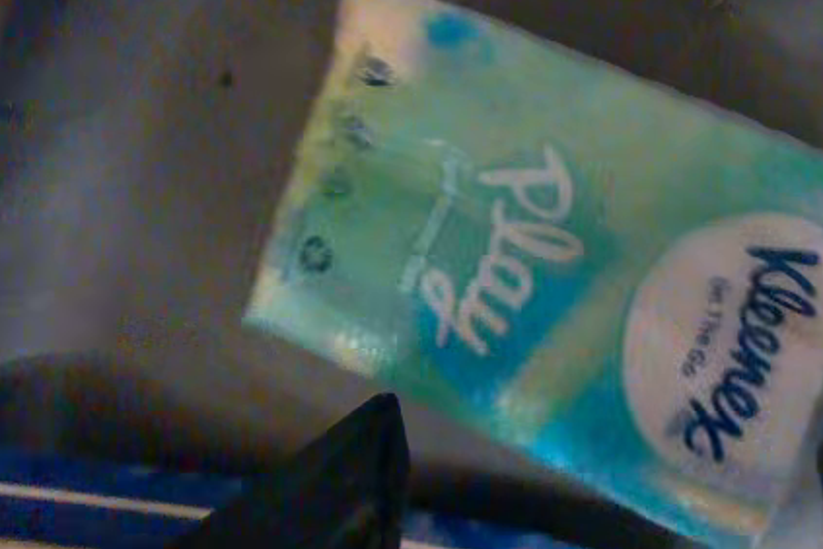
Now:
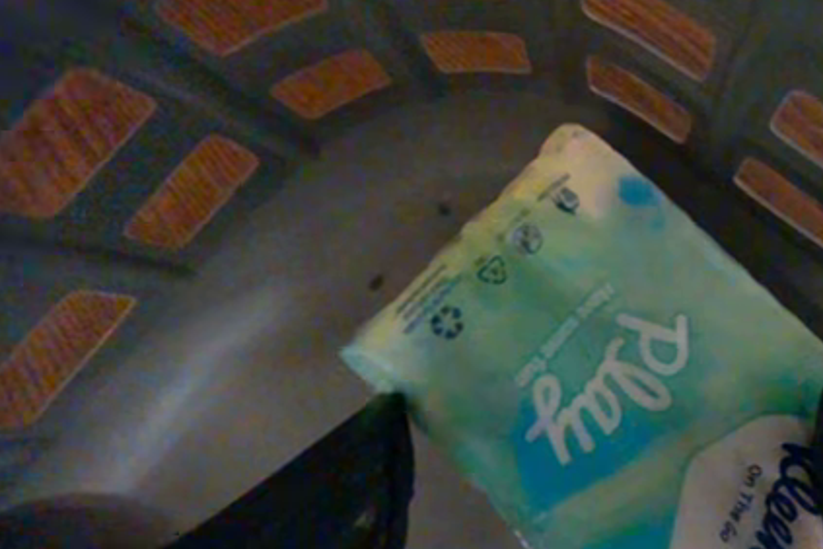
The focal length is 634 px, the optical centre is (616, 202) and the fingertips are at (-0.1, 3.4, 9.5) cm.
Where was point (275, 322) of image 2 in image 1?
[123, 151]
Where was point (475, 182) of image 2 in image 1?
out of view
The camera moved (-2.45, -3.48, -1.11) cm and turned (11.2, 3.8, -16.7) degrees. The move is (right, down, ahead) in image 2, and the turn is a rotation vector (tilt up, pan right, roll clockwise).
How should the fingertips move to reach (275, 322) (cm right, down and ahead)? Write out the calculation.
Match in image 1: (123, 151)
Lens distortion: small
Corrected for the turn = (123, 151) rotated by (-11.2, -3.8, 16.7) degrees = (82, 123)
Parallax in y = 123 − 322 = -199 px
Pixels from centre = 123 − 202 = -79 px
Depth = (focal length × move down − pixels from centre × move ahead) ÷ parallax = (634 × (-3.48) − (-79) × (-1.11)) ÷ (-199) = (-2206.32 − 87.69) ÷ (-199) = -2294.01 ÷ (-199) = 11.5 cm
Right of the camera = (x − centre x) × depth ÷ focal length = (275 − 616) × 11.5 ÷ 634 = -6.2 cm
Down from the camera = (y − centre y) × depth ÷ focal length = (322 − 202) × 11.5 ÷ 634 = 2.2 cm
From the fingertips = (right, down, depth) − fingertips = (-6.2, 2.2, 11.5) − (-0.1, 3.4, 9.5) = (-6.1, -1.2, 2.0) cm
Between the fingers? no
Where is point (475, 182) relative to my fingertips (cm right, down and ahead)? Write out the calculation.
Match in image 1: out of view, so can't triangulate
Depth ≈ 12.0 cm
Right of the camera = (x − centre x) × depth ÷ focal length = (475 − 616) × 12.0 ÷ 634 = -2.7 cm
Down from the camera = (y − centre y) × depth ÷ focal length = (182 − 202) × 12.0 ÷ 634 = -0.4 cm
From the fingertips = (right, down, depth) − fingertips = (-2.7, -0.4, 12.0) − (-0.1, 3.4, 9.5) = (-2.6, -3.8, 2.5) cm
Between the fingers? no
